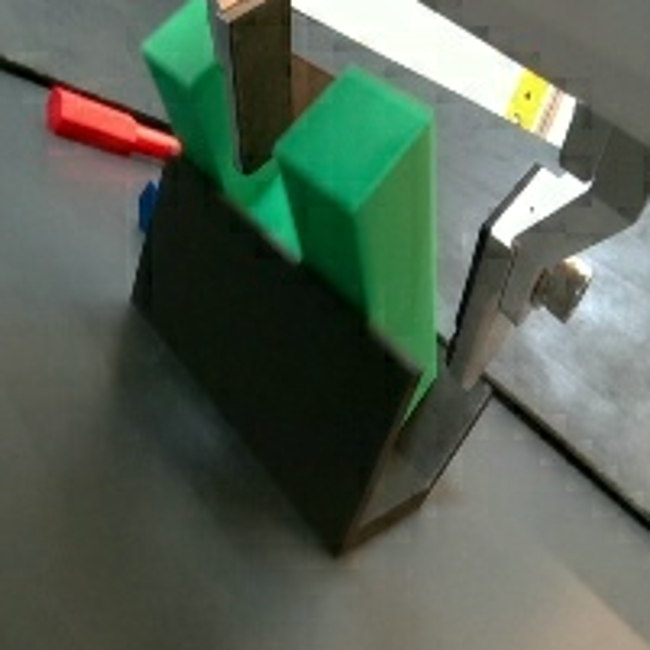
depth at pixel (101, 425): 14.1cm.
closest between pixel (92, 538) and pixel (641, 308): Pixel (92, 538).
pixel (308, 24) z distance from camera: 60.3cm.
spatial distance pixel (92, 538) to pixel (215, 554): 2.9cm.
